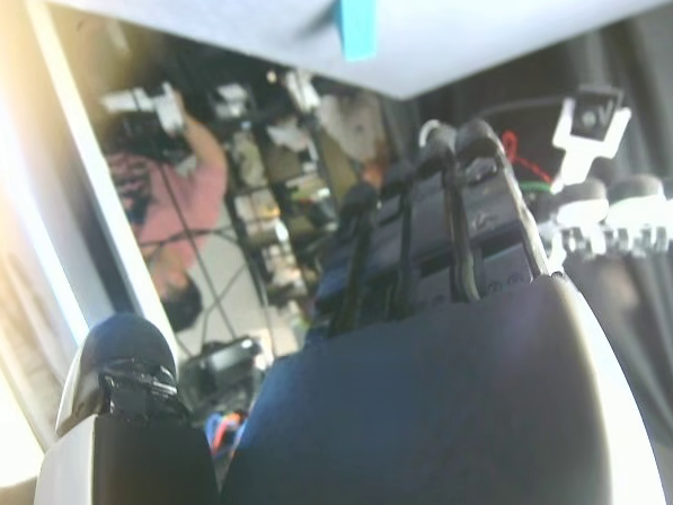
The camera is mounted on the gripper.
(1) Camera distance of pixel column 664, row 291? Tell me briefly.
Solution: It's roughly 64.4 centimeters from the lens.
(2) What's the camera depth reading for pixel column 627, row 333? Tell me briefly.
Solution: The depth is 68.8 centimeters.
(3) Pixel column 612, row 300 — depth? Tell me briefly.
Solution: Depth: 69.1 centimeters.
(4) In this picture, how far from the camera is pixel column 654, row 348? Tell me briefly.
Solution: Approximately 66.8 centimeters.
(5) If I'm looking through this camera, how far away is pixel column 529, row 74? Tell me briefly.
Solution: Its depth is about 68.8 centimeters.
